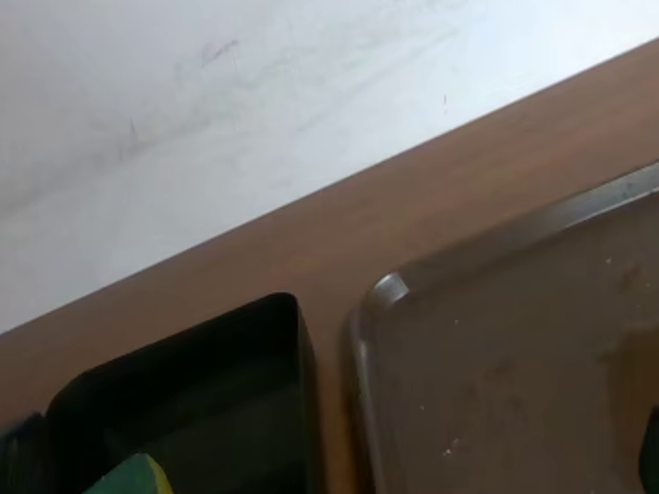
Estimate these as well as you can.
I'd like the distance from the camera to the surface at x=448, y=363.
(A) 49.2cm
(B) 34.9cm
B

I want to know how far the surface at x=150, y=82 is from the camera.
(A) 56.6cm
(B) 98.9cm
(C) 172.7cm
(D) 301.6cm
A

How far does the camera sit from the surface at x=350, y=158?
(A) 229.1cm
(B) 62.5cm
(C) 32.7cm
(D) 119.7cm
B

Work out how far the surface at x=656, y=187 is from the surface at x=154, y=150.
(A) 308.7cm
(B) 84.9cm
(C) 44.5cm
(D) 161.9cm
C

